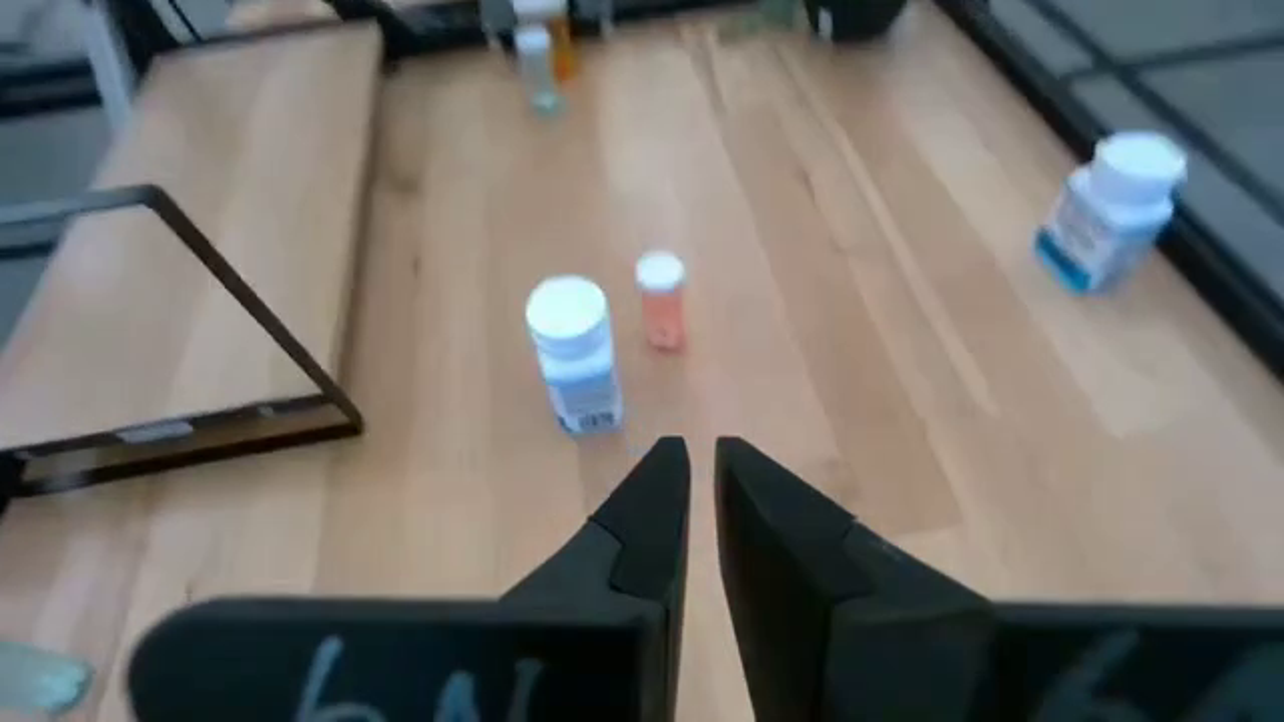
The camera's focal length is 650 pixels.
Operator: Which side edge of the image is the small pinkish-orange bottle at (663, 273) not nearer to than the white cap at (1138, 159), right or left?
Robot: right
Operator: Rotate this picture by 180°. Which side is the small pinkish-orange bottle at (663, 273) on relative to the blue-labelled white bottle at (1112, 213), left or right?
Robot: right
Operator: Which side of the blue-labelled white bottle at (1112, 213) do I nudge, left or right, so it ends up closer to the middle of the image?
Robot: right
